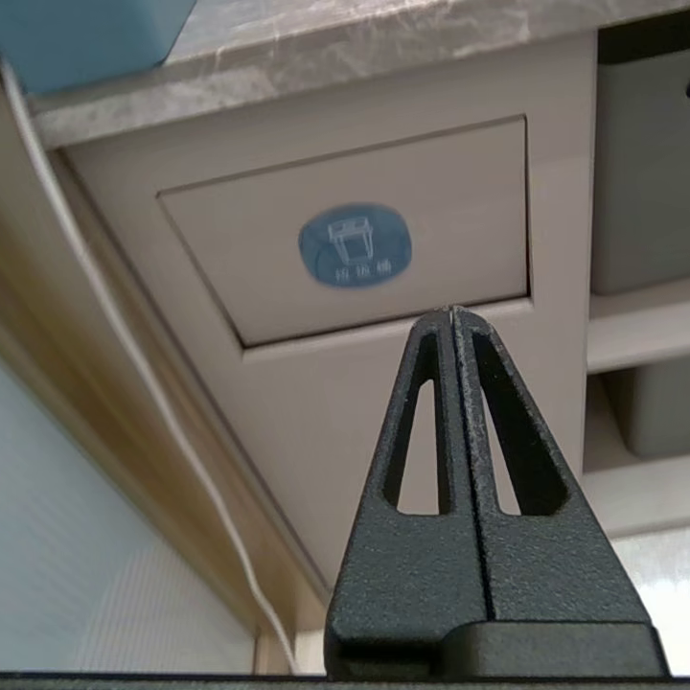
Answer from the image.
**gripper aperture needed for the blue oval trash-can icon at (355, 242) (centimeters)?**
10.0 cm

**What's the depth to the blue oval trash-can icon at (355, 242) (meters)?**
0.562 m

